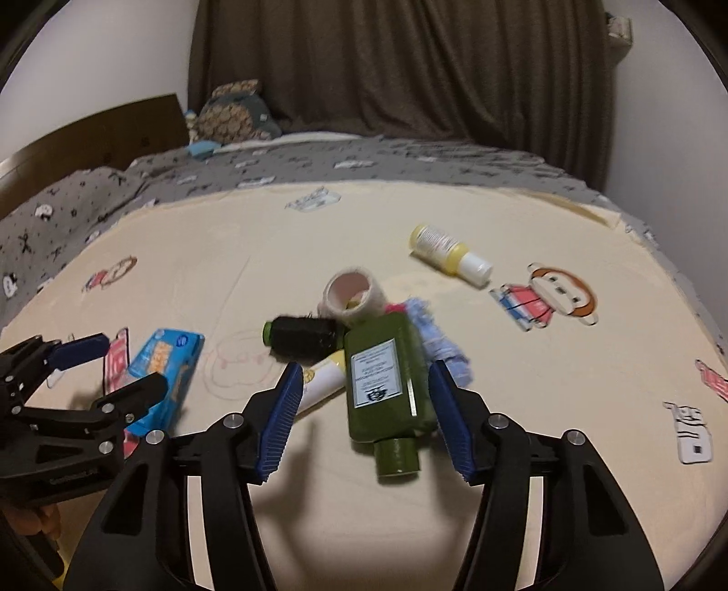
If the gripper traveled in a straight line from the camera to each object, which trip would be shorter, the small yellow-white bottle seen at (431, 242) or the smaller dark-green bottle seen at (387, 398)?
[1] the smaller dark-green bottle [2] the small yellow-white bottle
[1] the smaller dark-green bottle
Scanning the photo bottom row first and moving up, which gets encountered earlier, the smaller dark-green bottle seen at (387, 398) or the small yellow-white bottle seen at (431, 242)?
[1] the smaller dark-green bottle [2] the small yellow-white bottle
[1] the smaller dark-green bottle
Moving at the same steady speed straight from the camera, which could the gripper reach last, the smaller dark-green bottle seen at (387, 398) or the small yellow-white bottle seen at (431, 242)?
[1] the smaller dark-green bottle [2] the small yellow-white bottle
[2] the small yellow-white bottle
